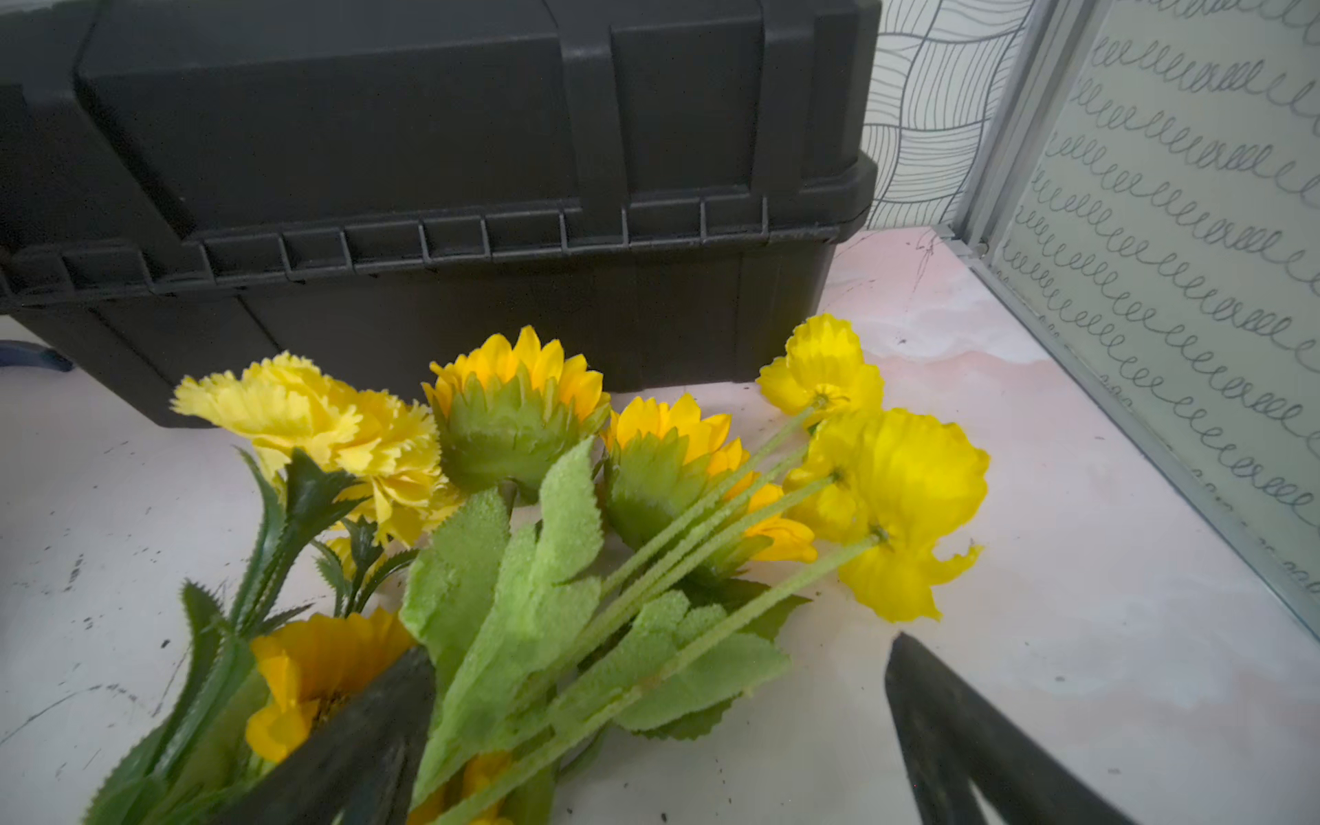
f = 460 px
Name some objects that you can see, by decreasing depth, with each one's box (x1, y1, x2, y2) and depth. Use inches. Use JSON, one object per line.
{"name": "yellow artificial poppy", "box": [758, 314, 884, 427], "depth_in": 9.0}
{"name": "black plastic toolbox", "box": [0, 0, 879, 425], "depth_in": 7.4}
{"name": "artificial sunflower", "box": [424, 327, 608, 501], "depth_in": 7.0}
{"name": "yellow artificial poppy", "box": [784, 413, 877, 544], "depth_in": 7.0}
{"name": "artificial sunflower", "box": [604, 395, 815, 573], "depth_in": 6.9}
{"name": "yellow artificial poppy", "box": [839, 543, 981, 623], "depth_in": 5.9}
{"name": "yellow artificial poppy", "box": [246, 610, 415, 763], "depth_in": 5.5}
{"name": "artificial sunflower", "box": [785, 409, 989, 622], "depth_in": 5.5}
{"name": "yellow artificial poppy", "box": [173, 353, 457, 545], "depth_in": 5.0}
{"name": "yellow artificial carnation", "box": [172, 353, 362, 481], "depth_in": 5.0}
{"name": "yellow artificial poppy", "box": [407, 751, 513, 825], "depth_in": 4.4}

